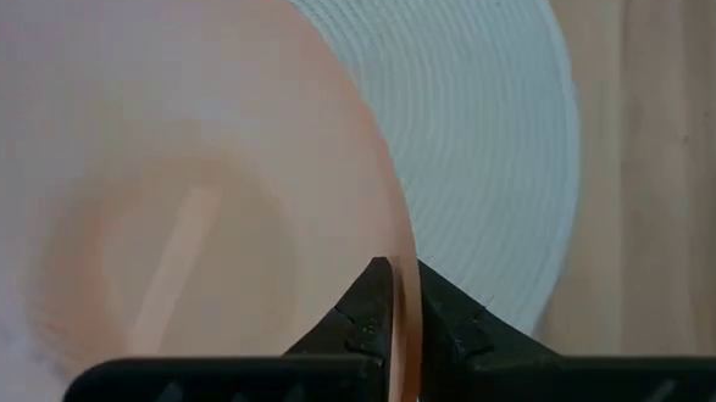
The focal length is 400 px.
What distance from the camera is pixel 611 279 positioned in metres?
0.200

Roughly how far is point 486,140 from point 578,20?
0.324 feet

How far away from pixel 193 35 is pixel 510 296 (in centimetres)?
17.3

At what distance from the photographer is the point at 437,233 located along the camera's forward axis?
182mm

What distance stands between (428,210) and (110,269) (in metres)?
0.137

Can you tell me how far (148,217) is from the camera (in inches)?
6.40

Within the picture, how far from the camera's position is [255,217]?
16.1cm

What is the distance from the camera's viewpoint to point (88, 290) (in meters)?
0.157

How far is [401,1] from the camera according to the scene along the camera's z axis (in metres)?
0.200

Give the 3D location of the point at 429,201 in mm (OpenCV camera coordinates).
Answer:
(34, 0, 184)

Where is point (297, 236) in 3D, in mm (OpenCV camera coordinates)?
(-24, 14, 156)

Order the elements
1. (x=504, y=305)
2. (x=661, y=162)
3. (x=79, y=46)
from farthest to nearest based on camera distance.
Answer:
(x=661, y=162) → (x=504, y=305) → (x=79, y=46)

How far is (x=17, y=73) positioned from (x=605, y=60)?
27.9 cm

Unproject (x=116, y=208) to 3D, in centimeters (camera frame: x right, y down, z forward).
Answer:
(-9.9, 0.3, 16.1)

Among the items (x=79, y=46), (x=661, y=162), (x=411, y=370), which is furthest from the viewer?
(x=661, y=162)

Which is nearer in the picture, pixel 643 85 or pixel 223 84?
pixel 223 84

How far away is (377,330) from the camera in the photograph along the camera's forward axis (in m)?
0.066

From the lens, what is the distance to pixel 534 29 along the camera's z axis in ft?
0.697

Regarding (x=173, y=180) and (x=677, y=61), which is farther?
(x=677, y=61)

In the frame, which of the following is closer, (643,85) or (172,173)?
(172,173)

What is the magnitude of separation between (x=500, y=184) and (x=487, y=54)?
6.9 cm

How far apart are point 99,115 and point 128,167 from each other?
0.074ft

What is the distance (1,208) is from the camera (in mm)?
150
